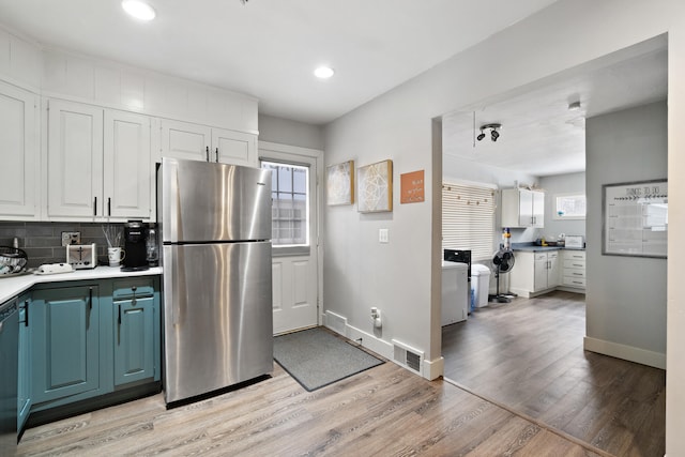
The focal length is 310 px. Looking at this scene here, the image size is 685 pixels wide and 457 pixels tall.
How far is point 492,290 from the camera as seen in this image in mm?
5812

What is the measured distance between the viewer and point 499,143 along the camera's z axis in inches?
174

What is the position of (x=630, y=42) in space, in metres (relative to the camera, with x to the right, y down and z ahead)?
(1.40, -0.91, 1.49)

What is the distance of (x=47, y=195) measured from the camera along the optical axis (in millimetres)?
2252

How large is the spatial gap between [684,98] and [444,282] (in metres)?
2.94

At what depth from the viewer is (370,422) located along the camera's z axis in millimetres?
2039

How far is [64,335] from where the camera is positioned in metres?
2.03

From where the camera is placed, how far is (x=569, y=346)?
336 centimetres

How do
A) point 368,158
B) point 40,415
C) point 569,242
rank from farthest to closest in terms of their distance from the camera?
1. point 569,242
2. point 368,158
3. point 40,415

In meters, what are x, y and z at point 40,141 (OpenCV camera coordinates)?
(-2.18, -0.63, 2.21)

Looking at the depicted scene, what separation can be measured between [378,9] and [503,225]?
5135mm

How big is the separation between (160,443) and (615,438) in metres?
2.76

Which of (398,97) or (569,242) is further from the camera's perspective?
(569,242)

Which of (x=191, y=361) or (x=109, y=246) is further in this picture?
(x=109, y=246)

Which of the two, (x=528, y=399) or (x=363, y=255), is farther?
(x=363, y=255)

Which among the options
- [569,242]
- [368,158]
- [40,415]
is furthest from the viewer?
[569,242]

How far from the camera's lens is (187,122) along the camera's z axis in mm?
2756

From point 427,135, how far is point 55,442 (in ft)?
10.7

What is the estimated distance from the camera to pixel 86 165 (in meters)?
2.37

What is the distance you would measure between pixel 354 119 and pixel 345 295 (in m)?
2.02

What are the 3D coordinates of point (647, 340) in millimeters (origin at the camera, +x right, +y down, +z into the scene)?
(2908, 1073, 2926)

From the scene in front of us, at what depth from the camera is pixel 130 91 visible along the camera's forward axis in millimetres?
2512

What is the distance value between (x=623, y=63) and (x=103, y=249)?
447cm
